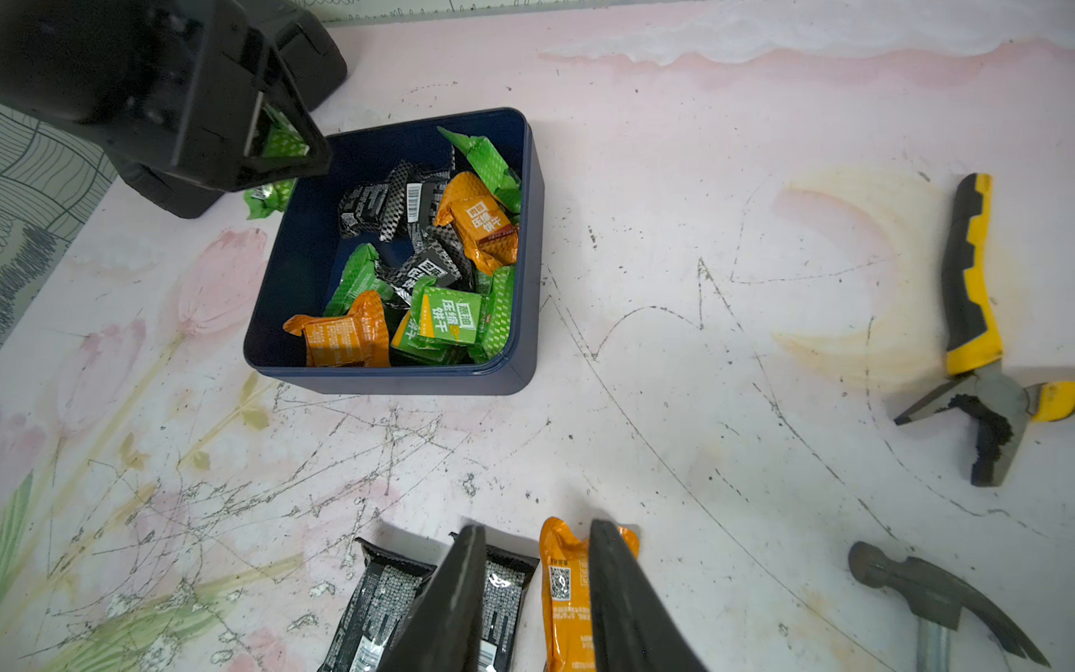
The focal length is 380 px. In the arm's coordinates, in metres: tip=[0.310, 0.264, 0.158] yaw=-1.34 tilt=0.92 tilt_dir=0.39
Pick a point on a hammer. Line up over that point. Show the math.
Hammer: pixel (930, 588)
Where the gripper would land: (577, 533)
Error right in the picture ~ 0.158 m
Error up in the picture ~ -0.019 m
Picture right, in the arm's axes = (cos(yaw), sin(yaw)) = (cos(-1.34), sin(-1.34)) = (0.229, -0.973)
Picture up, in the arm's axes = (-sin(yaw), cos(yaw)) = (0.973, 0.229)
Move = error right * picture right + error up * picture up = 0.158 * (0.229, -0.973) + (-0.019) * (0.973, 0.229) = (0.018, -0.158) m
New position = tip + move = (0.310, 0.264) + (0.018, -0.158) = (0.328, 0.106) m
Distance to move = sqrt(0.018**2 + (-0.158)**2) = 0.159 m
Already lined up (within 0.02 m)? 0.159 >= 0.02, so no
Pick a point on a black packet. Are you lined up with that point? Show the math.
Black packet: pixel (372, 617)
Where the gripper would land: (577, 533)
Error right in the picture ~ -0.116 m
Error up in the picture ~ -0.040 m
Picture right, in the arm's axes = (cos(yaw), sin(yaw)) = (cos(-1.34), sin(-1.34)) = (0.229, -0.973)
Picture up, in the arm's axes = (-sin(yaw), cos(yaw)) = (0.973, 0.229)
Move = error right * picture right + error up * picture up = -0.116 * (0.229, -0.973) + (-0.040) * (0.973, 0.229) = (-0.065, 0.104) m
New position = tip + move = (0.310, 0.264) + (-0.065, 0.104) = (0.245, 0.368) m
Distance to move = sqrt((-0.065)**2 + 0.104**2) = 0.123 m
Lined up (within 0.02 m)? 0.123 >= 0.02, so no
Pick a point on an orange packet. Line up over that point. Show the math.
Orange packet: pixel (561, 594)
Where the gripper would land: (577, 533)
Error right in the picture ~ -0.009 m
Error up in the picture ~ -0.025 m
Picture right, in the arm's axes = (cos(yaw), sin(yaw)) = (cos(-1.34), sin(-1.34)) = (0.229, -0.973)
Picture up, in the arm's axes = (-sin(yaw), cos(yaw)) = (0.973, 0.229)
Move = error right * picture right + error up * picture up = -0.009 * (0.229, -0.973) + (-0.025) * (0.973, 0.229) = (-0.026, 0.003) m
New position = tip + move = (0.310, 0.264) + (-0.026, 0.003) = (0.284, 0.267) m
Distance to move = sqrt((-0.026)**2 + 0.003**2) = 0.026 m
Already lined up (within 0.02 m)? 0.026 >= 0.02, so no
